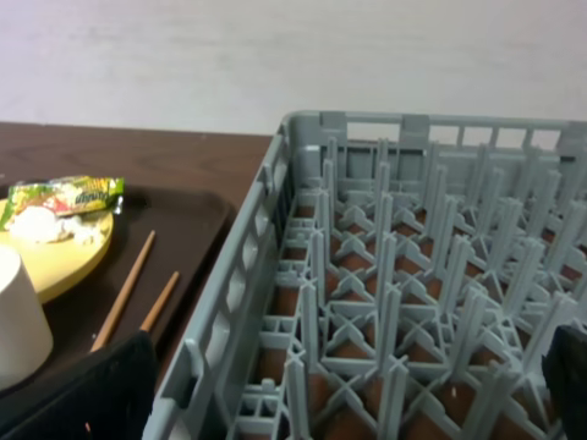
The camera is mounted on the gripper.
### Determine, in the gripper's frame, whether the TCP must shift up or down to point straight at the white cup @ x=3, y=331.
For pointing at the white cup @ x=3, y=331, the required vertical shift in the gripper frame is down.

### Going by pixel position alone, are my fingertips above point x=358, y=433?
Yes.

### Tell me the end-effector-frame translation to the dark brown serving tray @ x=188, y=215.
You'd move 177 millimeters left, 112 millimeters down and 336 millimeters forward.

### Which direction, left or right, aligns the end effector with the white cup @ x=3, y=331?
That's left.

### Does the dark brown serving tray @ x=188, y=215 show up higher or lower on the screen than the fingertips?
In the frame, the dark brown serving tray @ x=188, y=215 appears higher than the fingertips.

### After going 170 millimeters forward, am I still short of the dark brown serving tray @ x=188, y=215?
Yes.

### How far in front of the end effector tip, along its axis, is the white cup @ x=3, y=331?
127 millimeters more.

